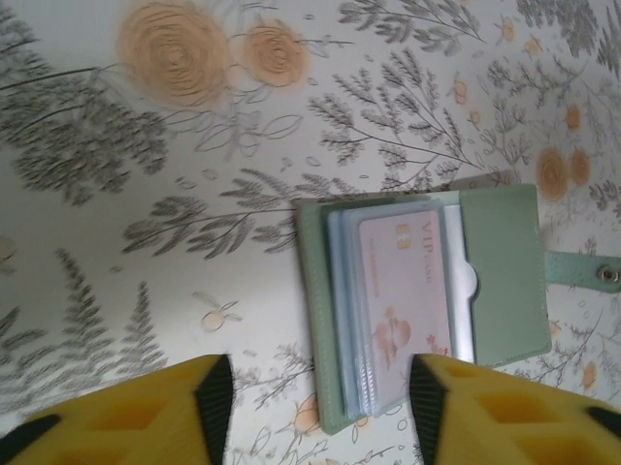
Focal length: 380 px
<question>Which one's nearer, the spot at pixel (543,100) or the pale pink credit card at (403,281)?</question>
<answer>The pale pink credit card at (403,281).</answer>
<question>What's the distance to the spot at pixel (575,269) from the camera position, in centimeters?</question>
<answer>23.8 cm.</answer>
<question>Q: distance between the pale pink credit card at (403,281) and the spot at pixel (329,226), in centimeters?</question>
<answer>4.9 cm.</answer>
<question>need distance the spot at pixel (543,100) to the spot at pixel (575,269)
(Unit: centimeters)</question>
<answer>12.3 cm.</answer>
